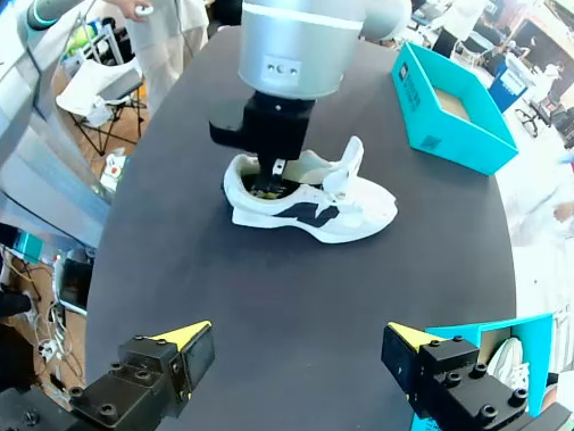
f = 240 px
Query: How far back is the spot at [238, 79] relative to the spot at [211, 212], as seen by the camera? Reply in plain English.
Result: Roughly 15.8 centimeters farther from the camera.
Query: Which is nearer in depth, the spot at [244, 254] or the spot at [273, 165]? Reply in plain English.
Result: The spot at [273, 165], I think.
Query: Tell me the distance from the viewpoint to the spot at [207, 61]. Reply in plain English.
Result: I'd estimate 61.2 centimeters.
Query: I want to know how far the spot at [294, 254] is from the camera. Reply in plain English.
Result: That's 39.2 centimeters.
